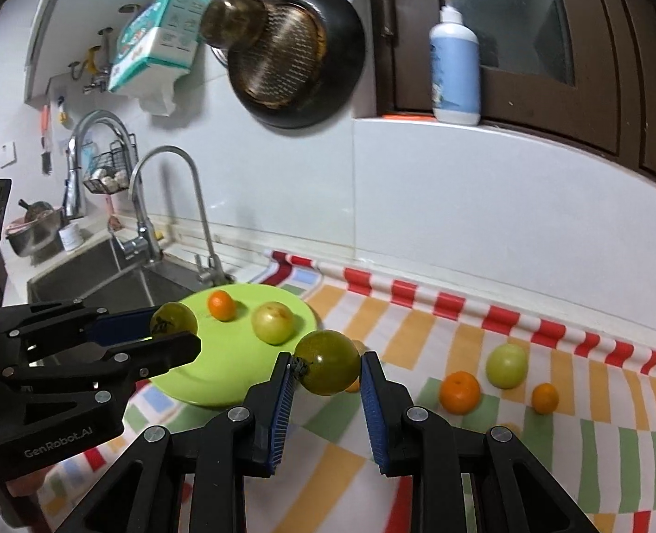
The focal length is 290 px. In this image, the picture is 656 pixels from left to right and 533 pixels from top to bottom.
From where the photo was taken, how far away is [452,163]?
0.297 meters

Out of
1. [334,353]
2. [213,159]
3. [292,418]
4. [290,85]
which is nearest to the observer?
[334,353]

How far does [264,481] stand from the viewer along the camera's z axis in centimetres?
18.0

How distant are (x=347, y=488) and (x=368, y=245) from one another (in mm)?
312

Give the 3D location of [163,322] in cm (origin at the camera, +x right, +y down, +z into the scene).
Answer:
(-9.1, 3.0, 13.8)

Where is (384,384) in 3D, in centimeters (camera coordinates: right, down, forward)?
(2.0, 4.1, 9.2)

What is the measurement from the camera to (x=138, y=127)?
0.587 meters

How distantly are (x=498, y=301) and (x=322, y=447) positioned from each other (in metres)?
0.272

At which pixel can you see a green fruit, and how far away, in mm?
[506, 365], 238 mm

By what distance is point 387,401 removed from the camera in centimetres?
8.3

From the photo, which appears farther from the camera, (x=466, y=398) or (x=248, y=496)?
(x=466, y=398)

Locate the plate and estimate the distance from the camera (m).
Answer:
(229, 381), 0.267 m

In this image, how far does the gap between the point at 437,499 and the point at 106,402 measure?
0.109 m

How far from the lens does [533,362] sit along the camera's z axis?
0.884 feet

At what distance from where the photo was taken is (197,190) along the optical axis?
40.1 centimetres

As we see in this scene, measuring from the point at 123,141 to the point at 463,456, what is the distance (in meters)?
0.704

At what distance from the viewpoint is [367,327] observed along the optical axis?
1.165 ft

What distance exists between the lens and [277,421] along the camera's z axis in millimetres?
75
